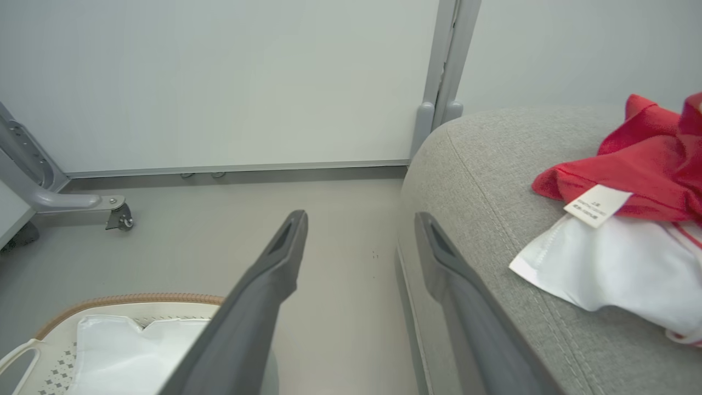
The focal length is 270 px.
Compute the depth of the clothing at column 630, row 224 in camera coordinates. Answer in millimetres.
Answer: Around 167mm.
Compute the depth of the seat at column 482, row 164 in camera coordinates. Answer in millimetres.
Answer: Around 286mm.
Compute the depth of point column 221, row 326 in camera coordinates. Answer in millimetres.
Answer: Around 61mm.
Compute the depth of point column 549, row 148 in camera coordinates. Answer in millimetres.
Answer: Around 270mm.
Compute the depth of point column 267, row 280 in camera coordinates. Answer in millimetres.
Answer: Around 75mm.
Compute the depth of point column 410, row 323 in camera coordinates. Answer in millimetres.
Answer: Around 487mm.
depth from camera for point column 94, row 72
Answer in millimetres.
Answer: I'd estimate 525mm.
